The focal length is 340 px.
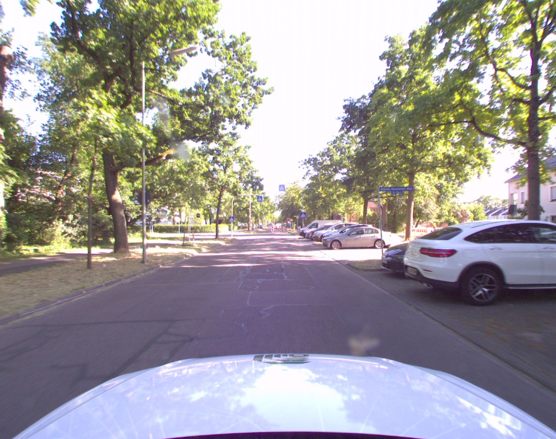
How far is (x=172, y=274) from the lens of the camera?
38.0 feet

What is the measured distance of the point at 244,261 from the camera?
1449 centimetres

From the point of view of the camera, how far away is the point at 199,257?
56.1 feet

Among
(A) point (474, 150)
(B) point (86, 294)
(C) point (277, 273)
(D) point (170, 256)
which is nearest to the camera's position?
(B) point (86, 294)

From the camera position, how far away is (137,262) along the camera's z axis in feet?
44.3

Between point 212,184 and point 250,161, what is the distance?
441 cm

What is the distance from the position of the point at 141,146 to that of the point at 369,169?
68.0 ft

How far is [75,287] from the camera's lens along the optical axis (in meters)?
8.51

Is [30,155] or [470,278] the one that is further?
[30,155]

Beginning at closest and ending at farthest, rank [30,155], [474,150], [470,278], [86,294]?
[470,278], [86,294], [474,150], [30,155]

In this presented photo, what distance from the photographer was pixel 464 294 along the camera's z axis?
21.5 ft

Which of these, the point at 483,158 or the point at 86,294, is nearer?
the point at 86,294

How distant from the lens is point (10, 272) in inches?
431

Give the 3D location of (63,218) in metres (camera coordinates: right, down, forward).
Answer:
(-15.47, -0.08, 24.57)

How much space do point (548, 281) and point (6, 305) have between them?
1043cm

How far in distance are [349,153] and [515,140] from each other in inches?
858

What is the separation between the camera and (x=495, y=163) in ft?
68.0

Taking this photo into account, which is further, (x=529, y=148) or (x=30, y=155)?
(x=30, y=155)

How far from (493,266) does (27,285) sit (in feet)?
34.6

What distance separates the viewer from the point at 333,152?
111ft

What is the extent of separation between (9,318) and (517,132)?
18550 mm

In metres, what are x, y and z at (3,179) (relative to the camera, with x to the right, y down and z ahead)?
(-12.99, -1.86, 16.13)

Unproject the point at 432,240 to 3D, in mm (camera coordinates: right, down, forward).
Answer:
(3125, 426, 6884)
